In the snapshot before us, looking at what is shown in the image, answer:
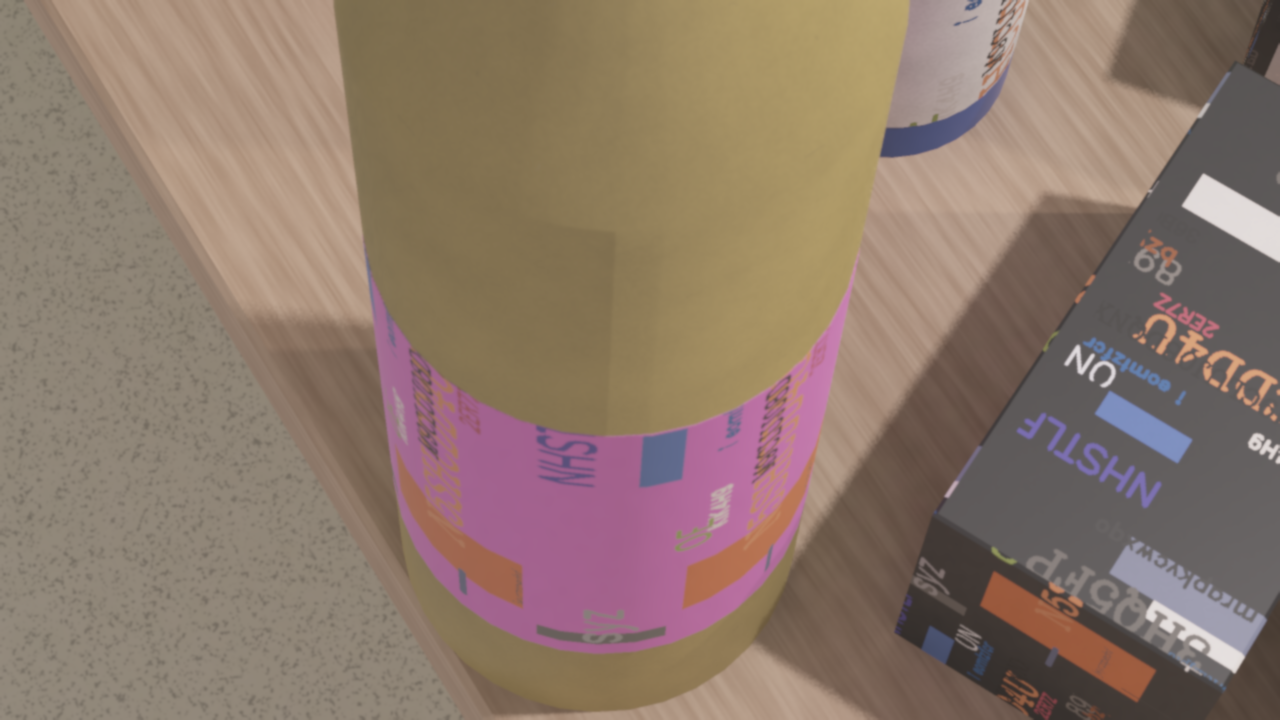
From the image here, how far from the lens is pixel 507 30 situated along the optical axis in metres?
0.416

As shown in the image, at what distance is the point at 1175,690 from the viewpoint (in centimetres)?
58.7

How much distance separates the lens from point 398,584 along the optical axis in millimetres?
660

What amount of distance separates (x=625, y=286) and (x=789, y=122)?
0.039 m

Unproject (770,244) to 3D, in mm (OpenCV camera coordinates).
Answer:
(20, -18, 451)

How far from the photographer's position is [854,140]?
0.444m

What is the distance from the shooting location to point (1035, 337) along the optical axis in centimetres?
68.4

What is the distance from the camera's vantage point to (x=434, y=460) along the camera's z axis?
1.802ft

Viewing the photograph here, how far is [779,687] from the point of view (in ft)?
2.125

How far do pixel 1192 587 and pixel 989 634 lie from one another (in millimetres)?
54

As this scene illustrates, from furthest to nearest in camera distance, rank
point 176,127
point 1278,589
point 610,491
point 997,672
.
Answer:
1. point 176,127
2. point 997,672
3. point 1278,589
4. point 610,491

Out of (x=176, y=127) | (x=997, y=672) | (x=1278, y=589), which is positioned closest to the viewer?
(x=1278, y=589)

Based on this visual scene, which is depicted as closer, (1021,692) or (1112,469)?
(1112,469)

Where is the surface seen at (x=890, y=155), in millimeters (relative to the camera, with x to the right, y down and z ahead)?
(59, -48, 701)

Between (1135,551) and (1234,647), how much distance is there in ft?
0.088

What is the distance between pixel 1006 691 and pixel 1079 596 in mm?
66

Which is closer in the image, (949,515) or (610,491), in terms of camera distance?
(610,491)

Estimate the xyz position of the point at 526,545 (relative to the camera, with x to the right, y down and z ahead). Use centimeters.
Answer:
(-2.1, 3.5, 55.8)

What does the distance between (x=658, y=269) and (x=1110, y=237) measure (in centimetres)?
27.3

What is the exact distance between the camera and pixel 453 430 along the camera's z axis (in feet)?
1.725

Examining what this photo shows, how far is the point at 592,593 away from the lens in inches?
22.64

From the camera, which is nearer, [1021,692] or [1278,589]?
[1278,589]

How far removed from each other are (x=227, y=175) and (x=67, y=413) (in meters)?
0.801
